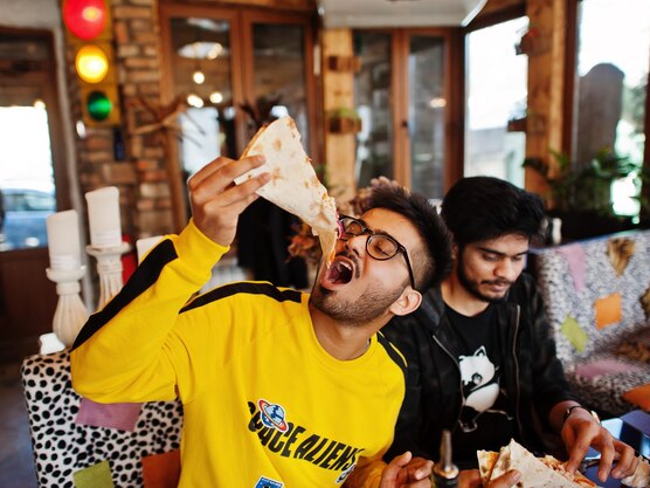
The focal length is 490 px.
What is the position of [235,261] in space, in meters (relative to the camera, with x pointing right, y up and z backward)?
(-0.84, -0.16, -4.56)

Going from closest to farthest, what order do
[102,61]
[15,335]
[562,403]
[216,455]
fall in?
[216,455] < [562,403] < [102,61] < [15,335]

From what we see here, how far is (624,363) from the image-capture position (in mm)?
2507

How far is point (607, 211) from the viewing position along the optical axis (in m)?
4.00

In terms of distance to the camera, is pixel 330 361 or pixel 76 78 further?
pixel 76 78

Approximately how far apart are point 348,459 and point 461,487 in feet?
0.92

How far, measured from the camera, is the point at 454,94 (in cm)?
539

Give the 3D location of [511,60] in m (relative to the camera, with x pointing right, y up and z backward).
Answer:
(1.81, 1.78, -4.83)

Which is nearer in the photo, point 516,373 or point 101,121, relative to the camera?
point 516,373

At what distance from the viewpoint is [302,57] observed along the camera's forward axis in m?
4.95

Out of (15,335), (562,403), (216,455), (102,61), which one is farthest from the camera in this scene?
(15,335)

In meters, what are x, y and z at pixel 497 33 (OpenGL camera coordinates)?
(1.72, 2.10, -4.97)

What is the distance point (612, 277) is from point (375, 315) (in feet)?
6.74

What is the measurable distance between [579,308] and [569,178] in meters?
2.08

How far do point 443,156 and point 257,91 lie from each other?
216 centimetres

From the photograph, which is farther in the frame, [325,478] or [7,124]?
[7,124]

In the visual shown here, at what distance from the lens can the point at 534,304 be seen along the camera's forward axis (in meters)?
1.86

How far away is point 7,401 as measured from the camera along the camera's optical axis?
3.43 meters

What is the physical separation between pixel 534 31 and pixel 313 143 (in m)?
2.23

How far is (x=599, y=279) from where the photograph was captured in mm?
2642

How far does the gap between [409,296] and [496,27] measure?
4.57 metres

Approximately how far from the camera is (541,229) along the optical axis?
1740mm

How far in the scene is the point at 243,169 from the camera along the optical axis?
0.85 m
